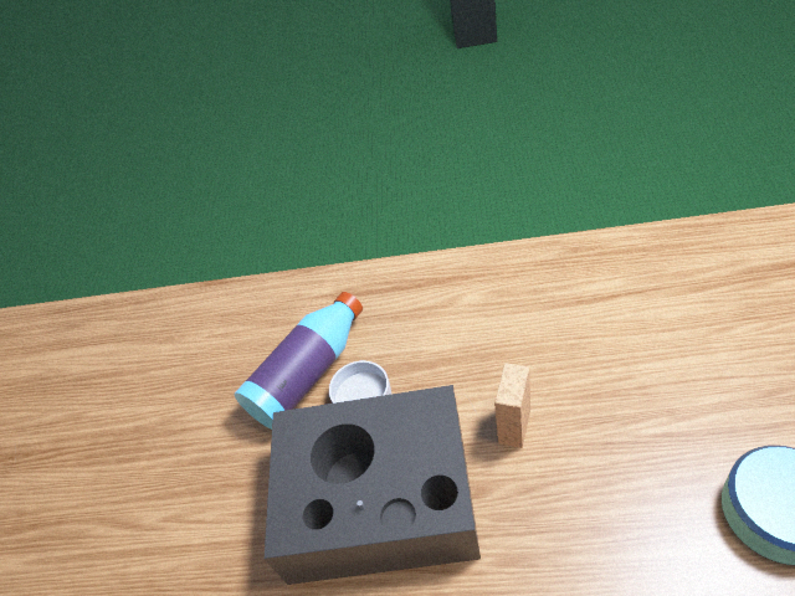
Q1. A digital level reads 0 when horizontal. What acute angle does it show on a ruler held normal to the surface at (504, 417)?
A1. About 0°

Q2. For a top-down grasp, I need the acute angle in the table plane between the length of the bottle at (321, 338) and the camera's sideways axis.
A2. About 55°

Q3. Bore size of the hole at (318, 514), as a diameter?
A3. About 2.5 cm

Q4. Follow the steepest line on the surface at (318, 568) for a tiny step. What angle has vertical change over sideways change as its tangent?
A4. About 90°

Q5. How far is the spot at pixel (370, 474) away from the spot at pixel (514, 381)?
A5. About 14.3 cm

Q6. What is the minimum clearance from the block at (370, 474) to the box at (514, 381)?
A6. About 3.2 cm

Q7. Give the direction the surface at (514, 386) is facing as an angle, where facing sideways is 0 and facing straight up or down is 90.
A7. About 90°

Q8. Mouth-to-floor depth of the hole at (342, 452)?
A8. About 5.3 cm

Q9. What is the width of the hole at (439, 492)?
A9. About 2.9 cm

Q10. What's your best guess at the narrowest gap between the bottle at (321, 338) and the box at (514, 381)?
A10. About 17.3 cm

